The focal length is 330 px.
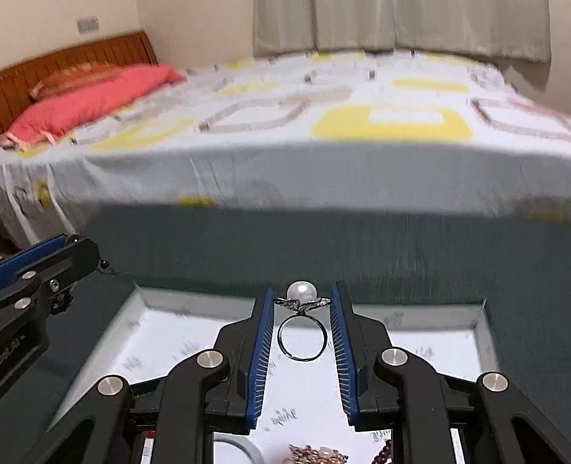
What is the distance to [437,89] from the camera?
71.4 centimetres

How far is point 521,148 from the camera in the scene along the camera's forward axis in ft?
1.198

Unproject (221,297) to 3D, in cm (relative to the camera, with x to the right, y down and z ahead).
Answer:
(-5.8, 5.9, 29.0)

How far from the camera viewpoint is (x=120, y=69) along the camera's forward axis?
4.278ft

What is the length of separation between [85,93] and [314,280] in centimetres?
128.5

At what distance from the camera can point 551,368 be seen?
0.191m

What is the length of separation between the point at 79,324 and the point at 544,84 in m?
2.152

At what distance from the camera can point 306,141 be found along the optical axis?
47.7 centimetres

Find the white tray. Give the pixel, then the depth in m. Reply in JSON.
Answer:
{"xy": [460, 337], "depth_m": 0.240}

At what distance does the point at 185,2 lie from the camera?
165.9 centimetres

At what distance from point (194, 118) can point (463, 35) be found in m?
1.405

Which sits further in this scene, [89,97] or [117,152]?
[89,97]

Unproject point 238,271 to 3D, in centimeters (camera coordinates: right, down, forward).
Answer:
(-5.5, 4.6, 38.5)

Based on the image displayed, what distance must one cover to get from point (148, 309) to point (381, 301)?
9.20 inches

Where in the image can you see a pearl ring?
(302, 321)

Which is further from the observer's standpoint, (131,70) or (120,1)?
(120,1)

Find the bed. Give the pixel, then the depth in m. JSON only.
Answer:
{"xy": [352, 152], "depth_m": 0.450}

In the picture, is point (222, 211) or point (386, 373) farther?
point (222, 211)

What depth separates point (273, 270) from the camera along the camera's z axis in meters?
0.379

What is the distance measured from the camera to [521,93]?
4.534 feet
